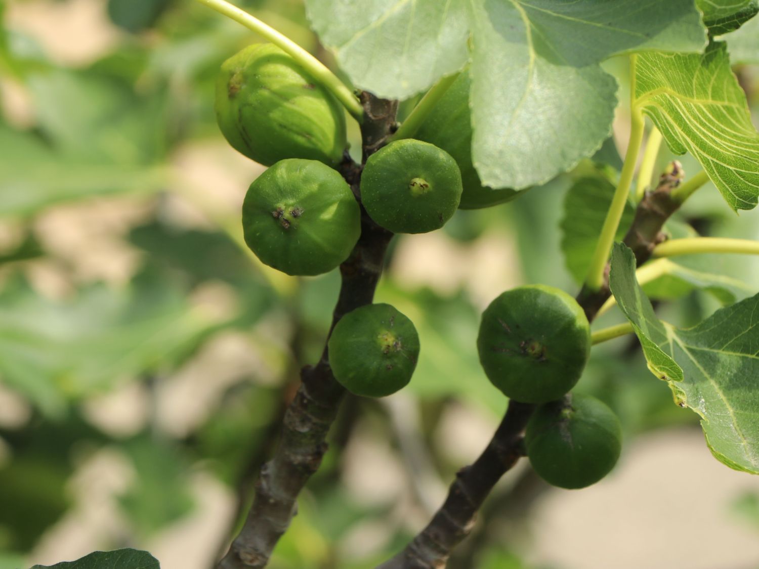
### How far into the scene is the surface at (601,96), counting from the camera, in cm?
31.6

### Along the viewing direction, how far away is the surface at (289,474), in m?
0.383

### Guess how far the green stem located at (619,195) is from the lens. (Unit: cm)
37.7

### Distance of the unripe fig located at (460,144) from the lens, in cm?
34.9

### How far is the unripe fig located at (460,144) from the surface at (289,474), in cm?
11.3

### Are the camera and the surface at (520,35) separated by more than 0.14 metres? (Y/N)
Y

